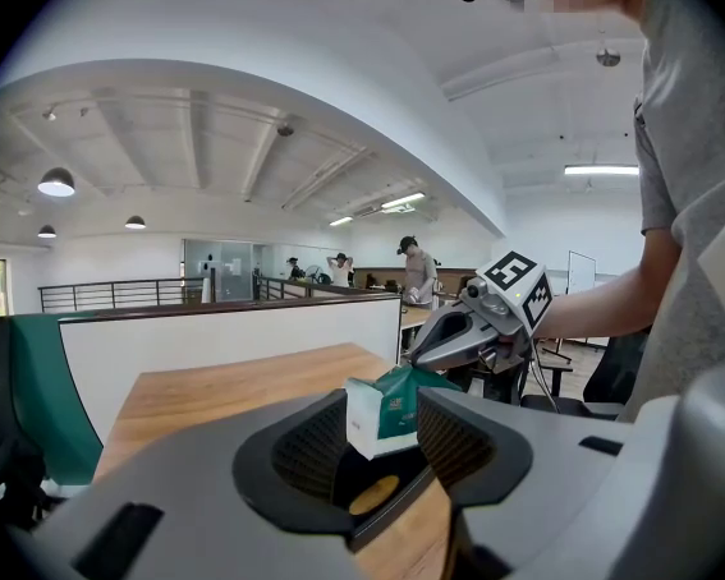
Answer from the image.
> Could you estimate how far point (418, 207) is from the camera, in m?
4.389 m.
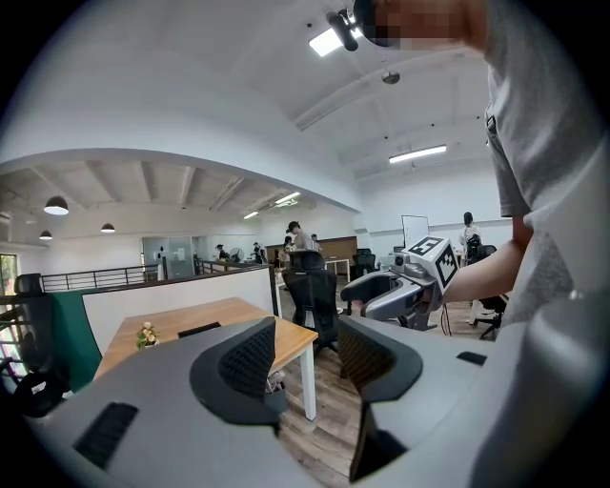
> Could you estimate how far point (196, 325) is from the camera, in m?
0.700 m.
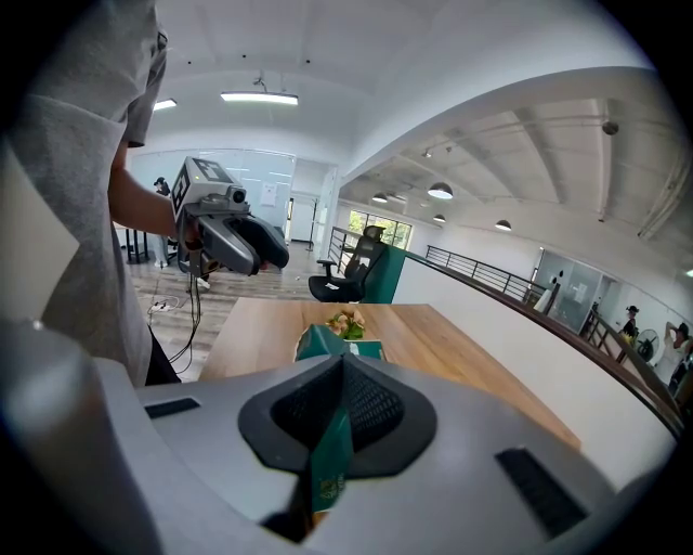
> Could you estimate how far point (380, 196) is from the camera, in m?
5.344 m.
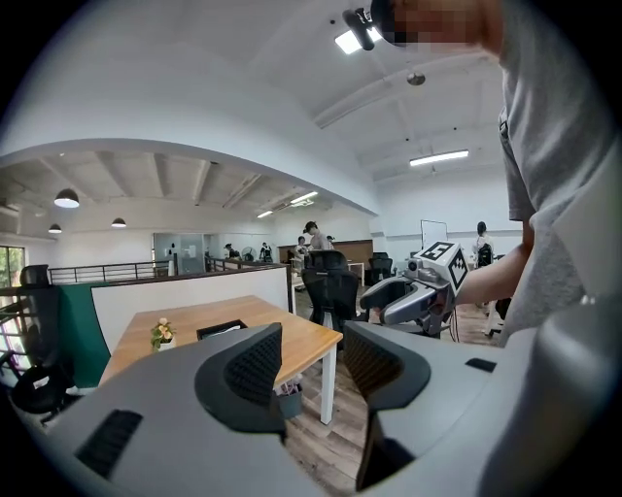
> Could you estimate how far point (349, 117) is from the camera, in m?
2.084 m.
